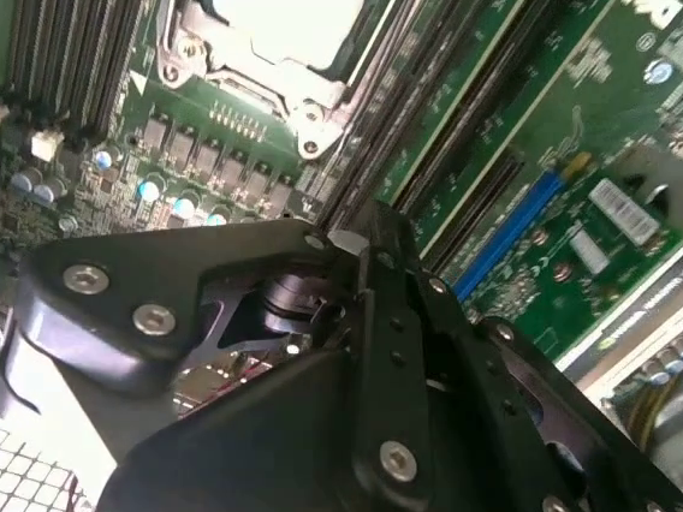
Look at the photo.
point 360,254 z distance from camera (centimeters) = 13.2
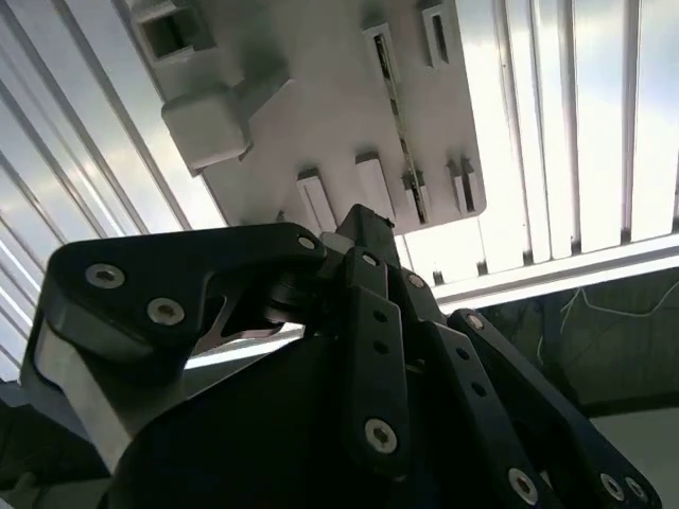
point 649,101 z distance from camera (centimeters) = 29.4
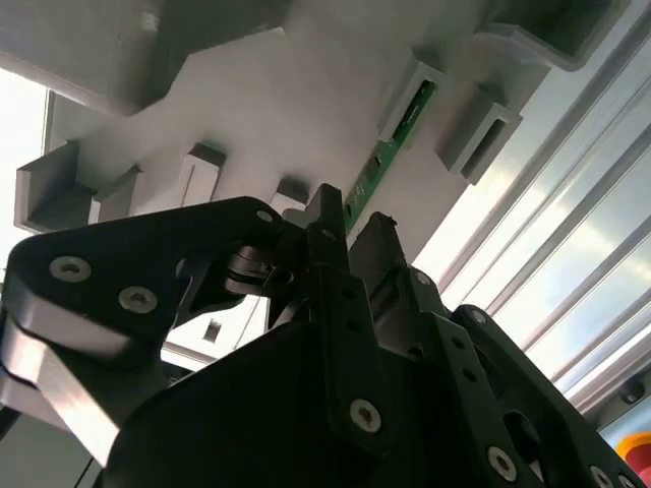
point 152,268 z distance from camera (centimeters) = 8.0
